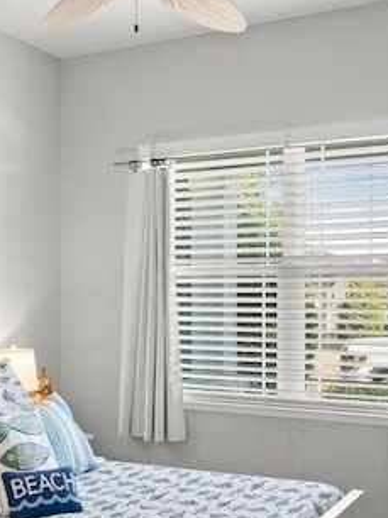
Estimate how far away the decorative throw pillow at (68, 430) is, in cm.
338.4
